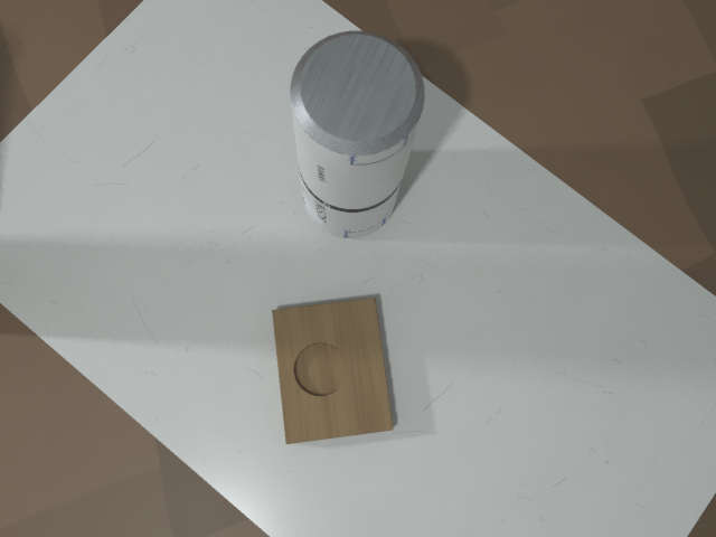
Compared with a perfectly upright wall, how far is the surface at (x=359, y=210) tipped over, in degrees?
0
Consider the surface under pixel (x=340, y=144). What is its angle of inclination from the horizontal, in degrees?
45
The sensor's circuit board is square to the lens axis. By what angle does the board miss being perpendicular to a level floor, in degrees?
78
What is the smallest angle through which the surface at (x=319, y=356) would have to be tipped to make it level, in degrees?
0
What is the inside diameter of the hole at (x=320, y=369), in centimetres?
2.8
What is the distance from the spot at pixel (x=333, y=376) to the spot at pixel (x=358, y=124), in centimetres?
15.3
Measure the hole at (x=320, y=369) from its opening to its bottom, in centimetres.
0.5
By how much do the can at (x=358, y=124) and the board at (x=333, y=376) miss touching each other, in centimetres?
3.6
